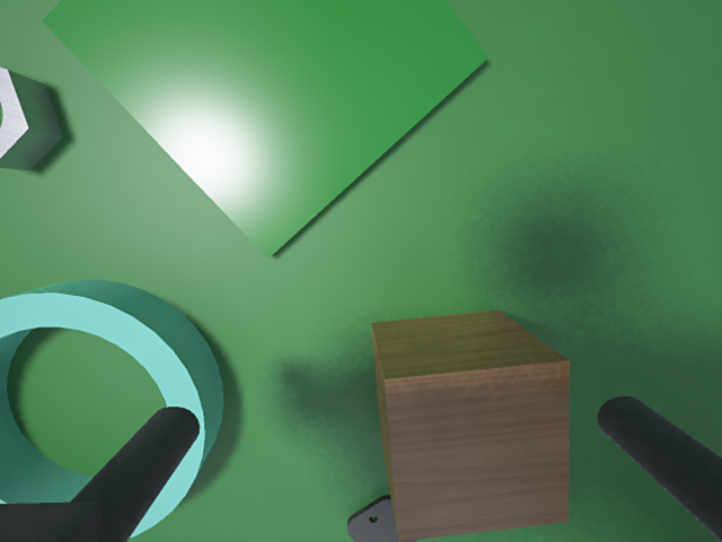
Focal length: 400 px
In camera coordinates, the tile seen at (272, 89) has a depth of 14.4 centimeters.
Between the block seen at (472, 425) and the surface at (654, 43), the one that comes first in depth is the block seen at (472, 425).
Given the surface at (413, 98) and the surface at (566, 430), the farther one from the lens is the surface at (413, 98).
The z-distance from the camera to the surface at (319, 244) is 16.1 centimeters.
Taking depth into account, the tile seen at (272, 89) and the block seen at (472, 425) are 13.0 centimeters apart.
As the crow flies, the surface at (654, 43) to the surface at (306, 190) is 14.4 centimeters.
